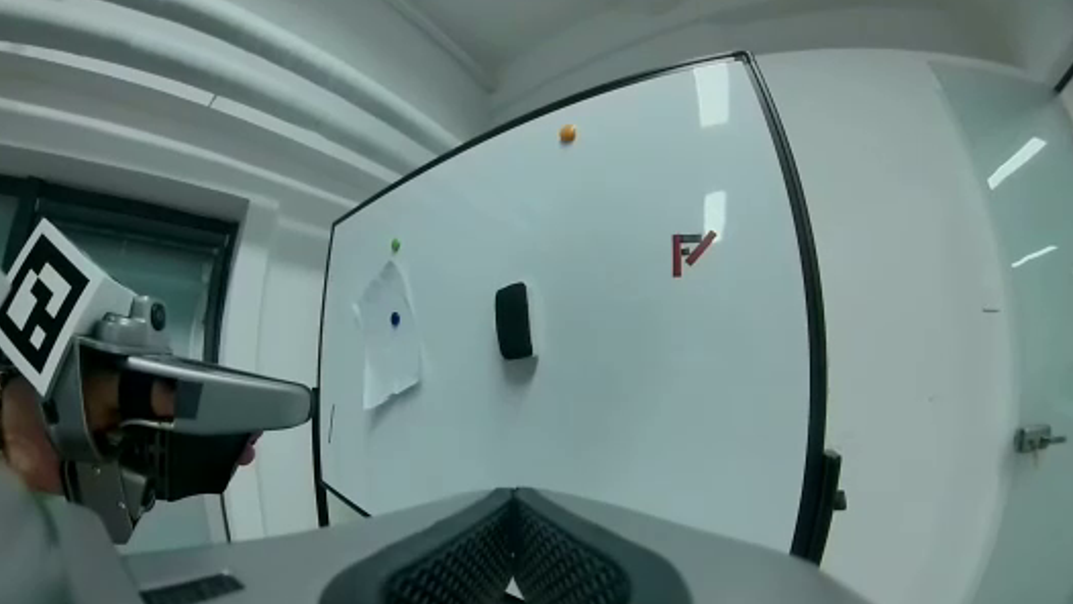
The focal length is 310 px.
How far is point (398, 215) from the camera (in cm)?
72.7
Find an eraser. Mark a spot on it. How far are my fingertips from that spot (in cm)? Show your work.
Where the fingertips would meet: pixel (494, 477), depth: about 10.7 cm
Eraser: pixel (515, 321), depth: about 45.6 cm
Forward = object depth - fingertip depth = 45.6 - 10.7 = 34.9 cm
Right of the fingertips: about 1.0 cm
Down from the fingertips: about -6.9 cm
Straight-line distance = sqrt(forward^2 + right^2 + down^2) = sqrt(34.9^2 + 1.0^2 + (-6.9)^2) = 35.6 cm
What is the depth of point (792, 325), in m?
0.283
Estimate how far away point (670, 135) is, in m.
0.377
